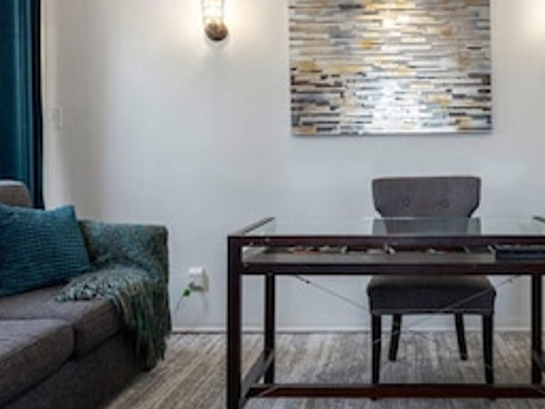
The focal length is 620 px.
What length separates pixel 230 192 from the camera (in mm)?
3840

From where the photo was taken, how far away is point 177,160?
3.89 meters

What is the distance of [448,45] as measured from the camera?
3.45 meters

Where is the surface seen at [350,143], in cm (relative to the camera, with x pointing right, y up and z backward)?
(48, 37, -365)

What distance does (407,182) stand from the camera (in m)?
3.05

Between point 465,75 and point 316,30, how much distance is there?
3.01 ft

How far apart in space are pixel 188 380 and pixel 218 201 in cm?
113

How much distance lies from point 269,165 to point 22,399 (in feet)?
6.34

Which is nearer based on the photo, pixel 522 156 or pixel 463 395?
pixel 463 395

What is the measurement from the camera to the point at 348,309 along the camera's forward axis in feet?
12.2

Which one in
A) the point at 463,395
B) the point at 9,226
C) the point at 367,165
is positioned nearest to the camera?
the point at 463,395

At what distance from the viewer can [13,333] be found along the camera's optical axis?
229 centimetres

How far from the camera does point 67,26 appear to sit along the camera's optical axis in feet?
13.0

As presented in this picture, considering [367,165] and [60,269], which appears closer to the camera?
[60,269]

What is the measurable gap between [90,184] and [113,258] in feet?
3.29

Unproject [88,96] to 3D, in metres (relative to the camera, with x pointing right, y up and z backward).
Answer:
(-1.07, 0.67, -3.97)

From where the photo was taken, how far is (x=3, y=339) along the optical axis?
221 centimetres

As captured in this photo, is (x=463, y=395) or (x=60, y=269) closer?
(x=463, y=395)

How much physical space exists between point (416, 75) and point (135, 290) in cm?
191

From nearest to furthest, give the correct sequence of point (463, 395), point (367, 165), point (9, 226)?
point (463, 395) → point (9, 226) → point (367, 165)

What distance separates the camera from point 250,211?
3825mm

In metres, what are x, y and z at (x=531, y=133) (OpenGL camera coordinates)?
(1.53, 0.42, -3.43)

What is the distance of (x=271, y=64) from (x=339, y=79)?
1.39ft
